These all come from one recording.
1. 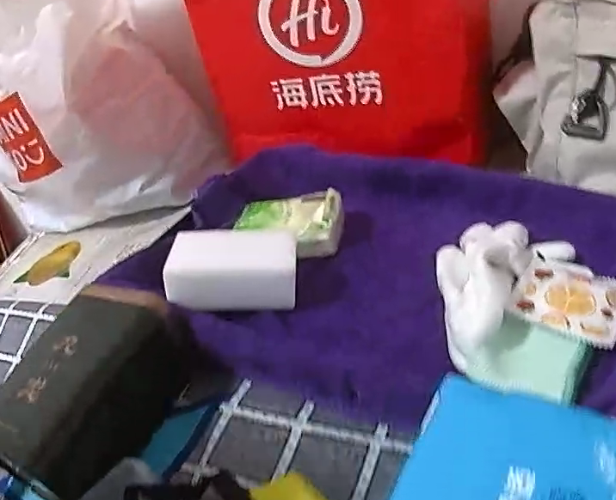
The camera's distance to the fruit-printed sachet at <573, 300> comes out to 26.9 cm.
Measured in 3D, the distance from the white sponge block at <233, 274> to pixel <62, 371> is 11.5 cm.
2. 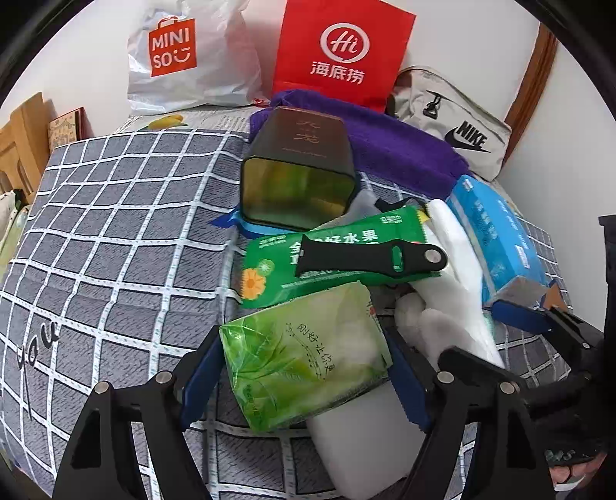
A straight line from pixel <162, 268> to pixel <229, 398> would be 9.7 cm long.
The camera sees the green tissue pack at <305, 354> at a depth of 9.5 cm.
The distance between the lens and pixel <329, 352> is 9.7 cm.
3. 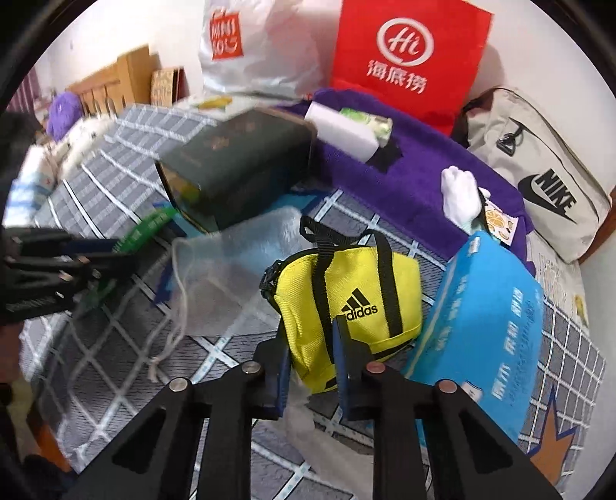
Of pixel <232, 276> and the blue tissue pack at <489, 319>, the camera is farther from pixel <232, 276>.
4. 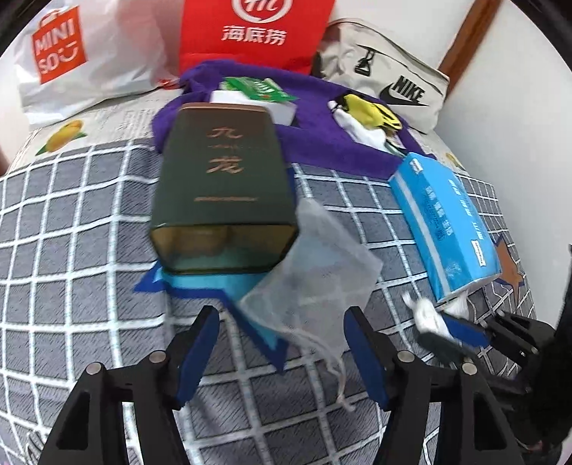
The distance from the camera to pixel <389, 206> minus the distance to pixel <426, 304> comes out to 9.3 cm.
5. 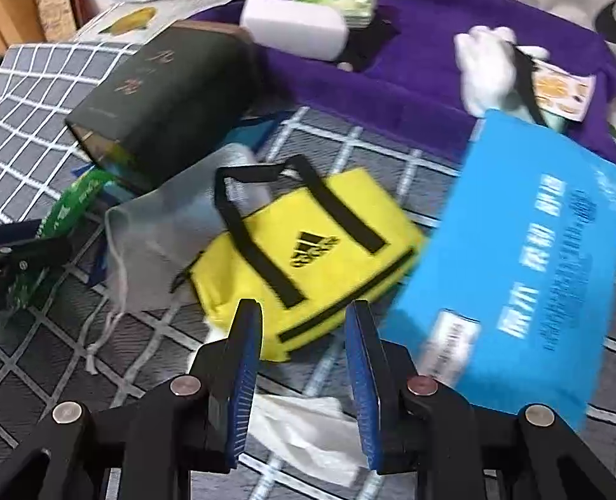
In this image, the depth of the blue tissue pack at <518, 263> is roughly 13.3 cm.
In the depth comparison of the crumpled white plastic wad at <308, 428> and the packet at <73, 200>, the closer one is the crumpled white plastic wad.
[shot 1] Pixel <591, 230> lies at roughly 32.4 cm from the camera.
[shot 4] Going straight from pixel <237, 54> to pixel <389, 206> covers 32.5 cm.
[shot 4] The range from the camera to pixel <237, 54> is 29.3 cm.
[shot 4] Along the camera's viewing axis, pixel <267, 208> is 11.8 cm out.
